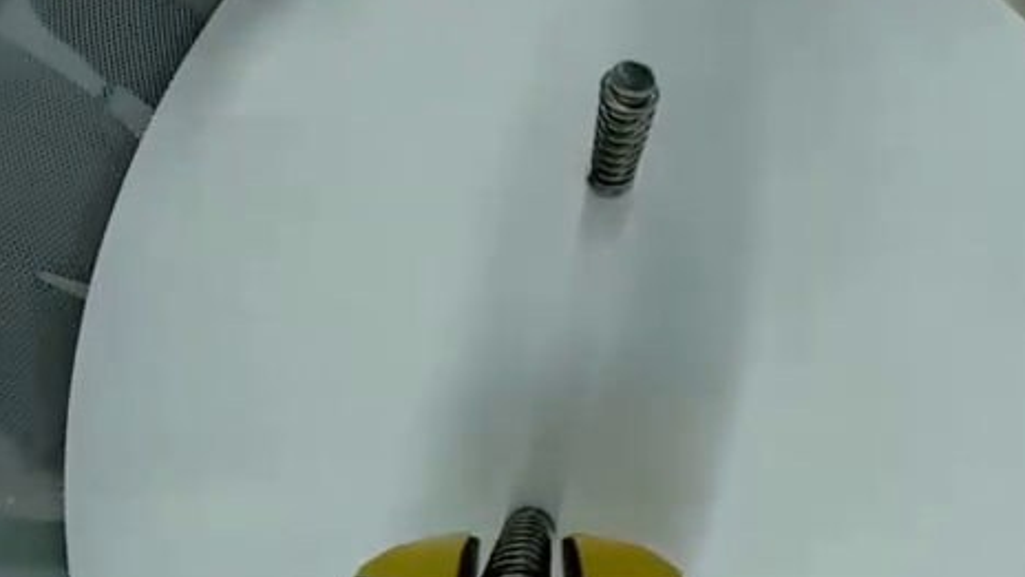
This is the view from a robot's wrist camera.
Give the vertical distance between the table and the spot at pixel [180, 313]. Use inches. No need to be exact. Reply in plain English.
Its height is 0 in.
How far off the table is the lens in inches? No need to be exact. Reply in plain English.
The camera is at 6 in.
